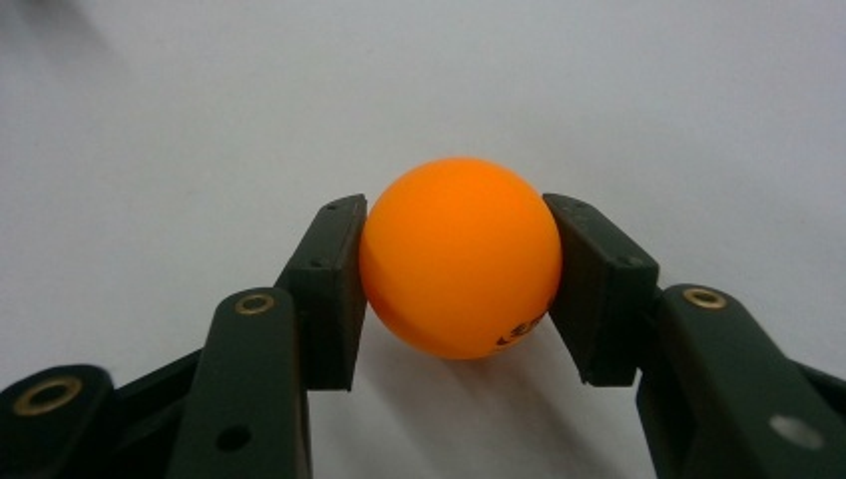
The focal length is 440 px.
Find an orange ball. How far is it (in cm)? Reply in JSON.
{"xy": [459, 254], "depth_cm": 7.9}
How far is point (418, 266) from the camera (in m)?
0.080
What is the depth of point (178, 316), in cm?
12.7
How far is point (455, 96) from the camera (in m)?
0.161
